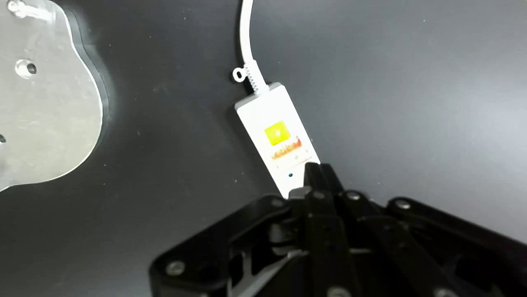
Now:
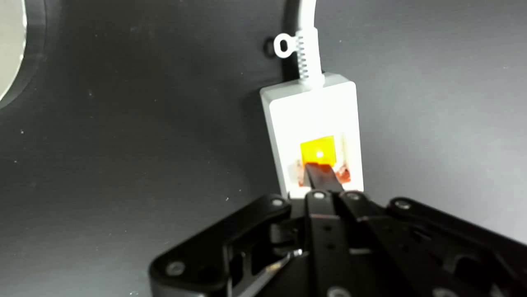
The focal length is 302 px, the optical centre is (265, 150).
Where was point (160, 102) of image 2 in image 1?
[178, 127]
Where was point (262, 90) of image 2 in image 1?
[235, 104]
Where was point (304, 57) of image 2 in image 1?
[252, 78]
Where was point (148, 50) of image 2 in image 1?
[164, 99]
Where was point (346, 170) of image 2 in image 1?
[298, 139]
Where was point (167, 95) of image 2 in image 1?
[181, 122]
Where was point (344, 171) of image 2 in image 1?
[298, 141]
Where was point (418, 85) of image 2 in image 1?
[338, 73]
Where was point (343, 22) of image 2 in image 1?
[274, 50]
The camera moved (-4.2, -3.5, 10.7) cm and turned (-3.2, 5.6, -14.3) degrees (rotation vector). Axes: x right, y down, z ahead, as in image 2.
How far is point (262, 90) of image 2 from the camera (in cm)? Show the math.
Same point in image 1: (235, 104)
Lens distortion: small
Without the rotation = (235, 104) rotated by (3.2, -5.6, 14.3) degrees = (219, 76)
Disparity in x = 219 - 262 = -43 px
Pixels from centre = 219 - 265 = -46 px
Depth = (focal length × move right - pixels from centre × move ahead) / disparity = (302 × (-4.2) - (-46) × 10.7) / (-43) = (-1268.4 - (-492.2)) / (-43) = -776.2 / (-43) = 18.1 cm
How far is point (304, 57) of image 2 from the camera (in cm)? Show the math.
Same point in image 1: (252, 78)
Lens distortion: small
Without the rotation = (252, 78) rotated by (3.2, -5.6, 14.3) degrees = (243, 55)
Disparity in x = 243 - 304 = -61 px
Pixels from centre = 243 - 265 = -22 px
Depth = (focal length × move right - pixels from centre × move ahead) / disparity = (302 × (-4.2) - (-22) × 10.7) / (-61) = (-1268.4 - (-235.4)) / (-61) = -1033 / (-61) = 16.9 cm
